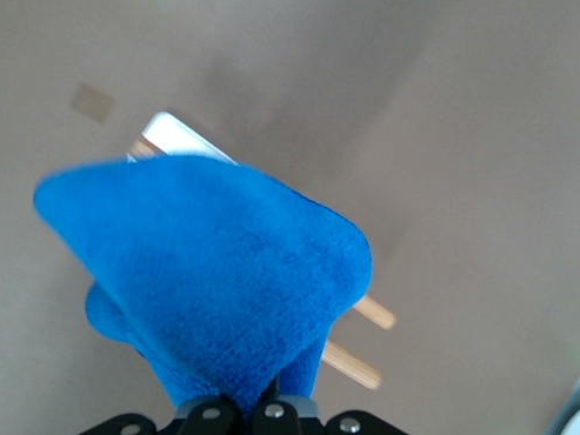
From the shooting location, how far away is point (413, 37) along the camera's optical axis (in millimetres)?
429

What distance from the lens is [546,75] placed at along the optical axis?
0.474 m

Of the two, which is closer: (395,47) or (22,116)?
(22,116)

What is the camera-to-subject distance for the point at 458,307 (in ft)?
1.667

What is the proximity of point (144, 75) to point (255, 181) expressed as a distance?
0.262 metres

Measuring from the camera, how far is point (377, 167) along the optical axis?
44.8 cm

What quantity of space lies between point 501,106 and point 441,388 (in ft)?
1.045

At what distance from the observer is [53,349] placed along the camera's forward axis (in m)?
0.405

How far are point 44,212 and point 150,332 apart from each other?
0.070m

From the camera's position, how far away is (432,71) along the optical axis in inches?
17.36

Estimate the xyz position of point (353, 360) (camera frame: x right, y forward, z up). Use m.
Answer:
(0.047, 0.338, -0.105)

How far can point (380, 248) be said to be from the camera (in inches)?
18.42

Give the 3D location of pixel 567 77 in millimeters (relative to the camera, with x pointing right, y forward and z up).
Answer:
(296, 481, 150)

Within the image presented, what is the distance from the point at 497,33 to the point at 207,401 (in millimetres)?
461

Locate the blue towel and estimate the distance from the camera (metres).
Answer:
[221,269], 0.145 metres

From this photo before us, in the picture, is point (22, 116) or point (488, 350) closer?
point (22, 116)

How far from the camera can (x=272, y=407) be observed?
12.1 centimetres

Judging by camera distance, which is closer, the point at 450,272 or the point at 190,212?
the point at 190,212
